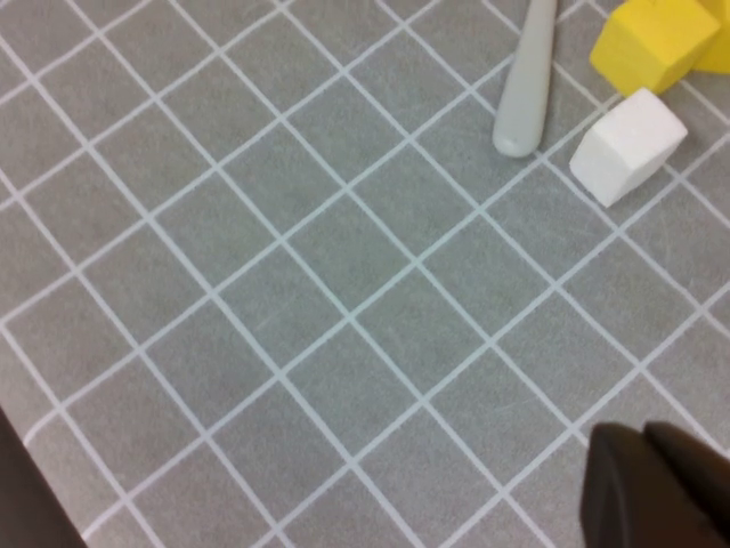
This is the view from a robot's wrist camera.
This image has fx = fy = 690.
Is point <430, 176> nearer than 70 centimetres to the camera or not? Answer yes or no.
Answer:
Yes
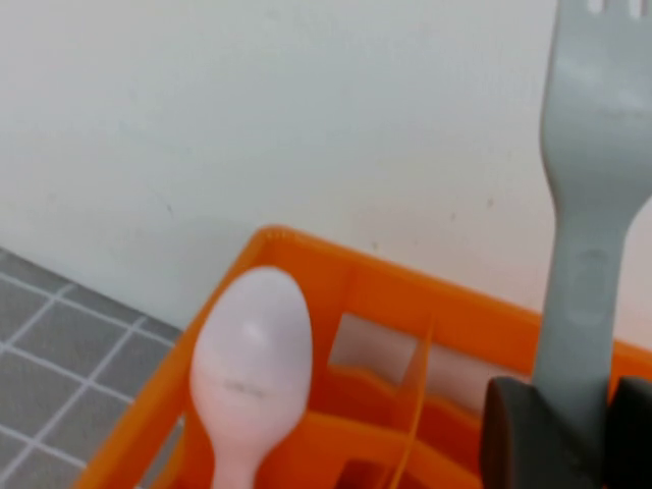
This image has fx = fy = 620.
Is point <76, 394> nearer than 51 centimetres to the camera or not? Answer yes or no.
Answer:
Yes
